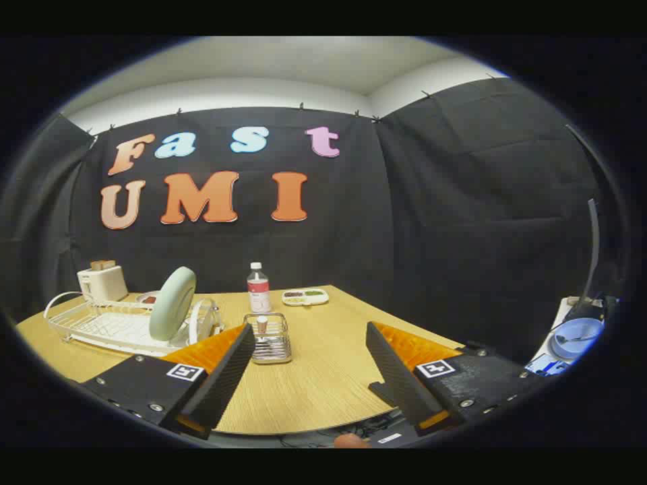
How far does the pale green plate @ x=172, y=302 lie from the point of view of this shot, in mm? 262 mm
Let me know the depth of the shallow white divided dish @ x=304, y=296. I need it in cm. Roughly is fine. 74 cm
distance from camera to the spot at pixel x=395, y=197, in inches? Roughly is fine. 41 in
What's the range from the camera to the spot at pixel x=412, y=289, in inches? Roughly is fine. 37 in
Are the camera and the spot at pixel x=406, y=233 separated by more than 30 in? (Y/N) Y
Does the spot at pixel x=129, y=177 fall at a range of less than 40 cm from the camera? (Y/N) N
